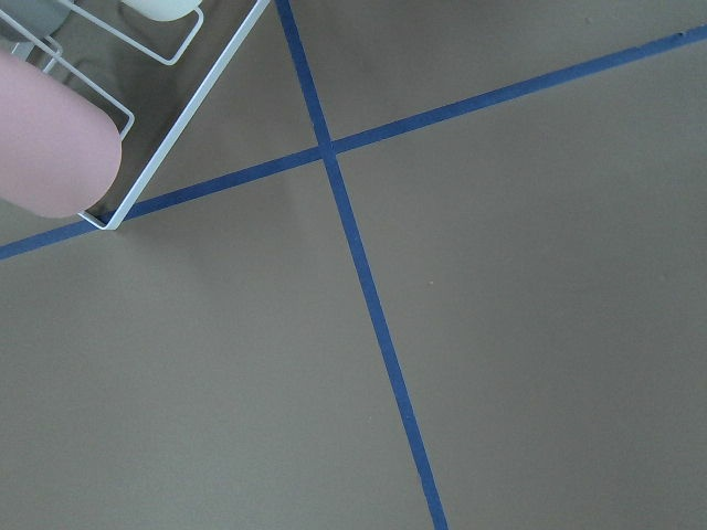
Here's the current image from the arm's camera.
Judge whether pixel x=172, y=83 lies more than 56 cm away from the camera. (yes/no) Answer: No.
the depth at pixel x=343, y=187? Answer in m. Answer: About 0.380 m.
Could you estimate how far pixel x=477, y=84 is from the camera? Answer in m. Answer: About 0.374 m.
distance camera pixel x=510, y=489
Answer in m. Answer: About 0.382 m.
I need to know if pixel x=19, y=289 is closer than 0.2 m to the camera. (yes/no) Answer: No.
